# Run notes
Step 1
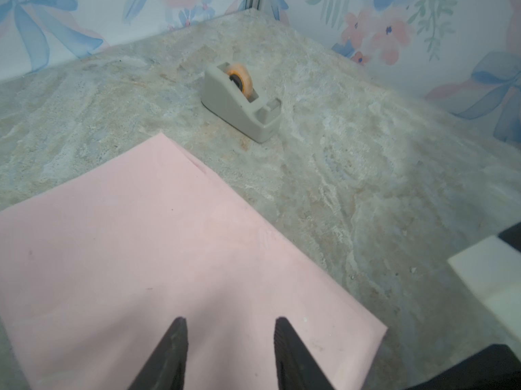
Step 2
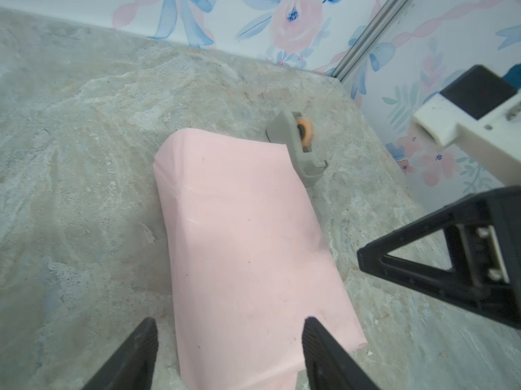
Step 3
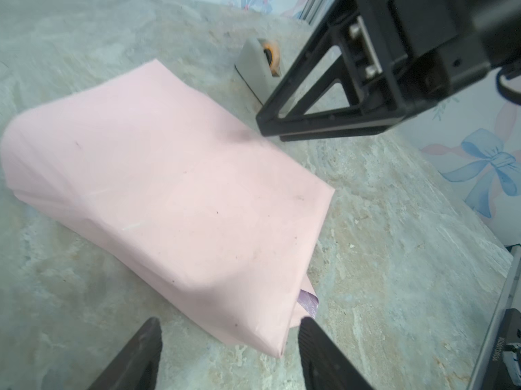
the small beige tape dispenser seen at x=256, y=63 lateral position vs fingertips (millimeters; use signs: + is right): 43
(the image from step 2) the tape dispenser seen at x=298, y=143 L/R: right
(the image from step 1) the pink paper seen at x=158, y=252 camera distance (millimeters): 170
